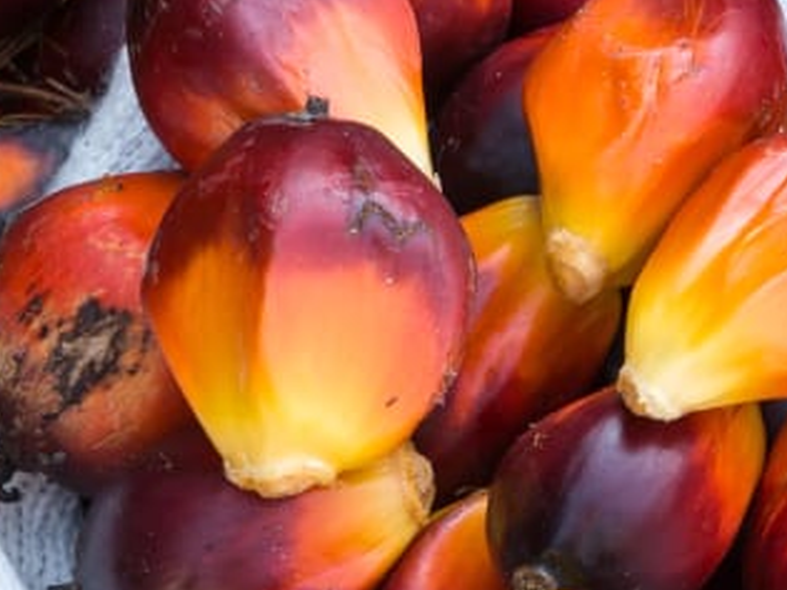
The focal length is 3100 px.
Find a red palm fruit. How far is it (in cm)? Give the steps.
Location: (301, 298)
Edges: (301, 488), (316, 123)
Span in the image = √((316 - 301)² + (488 - 123)²) = 365 px
True span ≈ 4.5 cm
Depth = focal length · true span / span in the image = 3100 · 4.5 / 365 = 38.2 cm
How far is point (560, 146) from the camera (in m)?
0.404
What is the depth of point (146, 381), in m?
0.410
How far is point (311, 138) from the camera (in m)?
0.381
